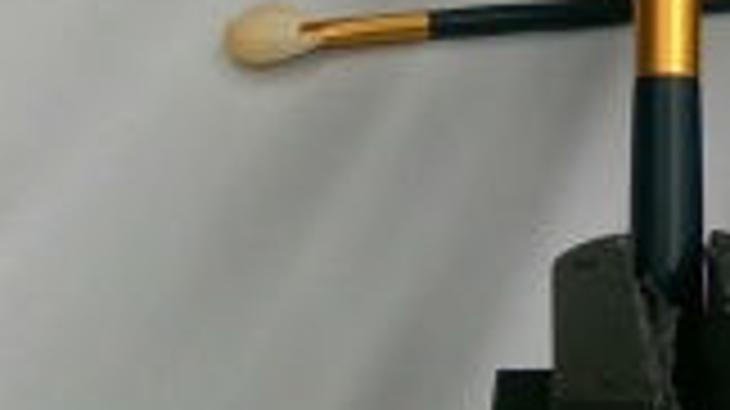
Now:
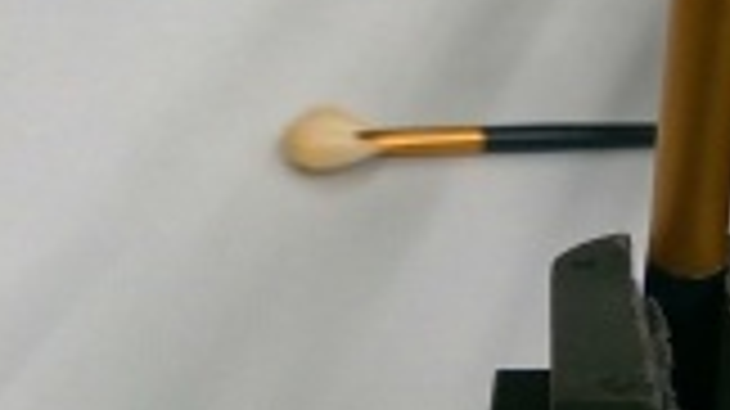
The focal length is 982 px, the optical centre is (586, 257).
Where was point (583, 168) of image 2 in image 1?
[542, 51]
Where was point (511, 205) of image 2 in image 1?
[466, 92]
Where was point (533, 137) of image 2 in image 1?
[487, 19]
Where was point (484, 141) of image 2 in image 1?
[434, 27]
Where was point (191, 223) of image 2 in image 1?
[134, 124]
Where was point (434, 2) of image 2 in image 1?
out of view
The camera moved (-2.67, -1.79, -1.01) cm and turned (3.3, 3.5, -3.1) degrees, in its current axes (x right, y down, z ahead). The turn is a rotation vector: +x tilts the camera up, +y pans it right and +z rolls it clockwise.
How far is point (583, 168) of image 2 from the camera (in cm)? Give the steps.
Same point in image 1: (542, 51)
Lens distortion: small
Without the rotation = (542, 51) rotated by (-3.3, -3.5, 3.1) degrees = (492, 105)
Disparity in x = 492 − 583 = -91 px
Pixels from centre = 492 − 586 = -94 px
Depth = (focal length × move right − pixels from centre × move ahead) / disparity = (982 × (-2.67) − (-94) × (-1.01)) / (-91) = (-2621.94 − 94.94) / (-91) = -2716.88 / (-91) = 29.9 cm
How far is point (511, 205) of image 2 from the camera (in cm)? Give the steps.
Same point in image 1: (466, 92)
Lens distortion: small
Without the rotation = (466, 92) rotated by (-3.3, -3.5, 3.1) degrees = (413, 141)
Disparity in x = 413 − 511 = -98 px
Pixels from centre = 413 − 586 = -173 px
Depth = (focal length × move right − pixels from centre × move ahead) / disparity = (982 × (-2.67) − (-173) × (-1.01)) / (-98) = (-2621.94 − 174.73) / (-98) = -2796.67 / (-98) = 28.5 cm
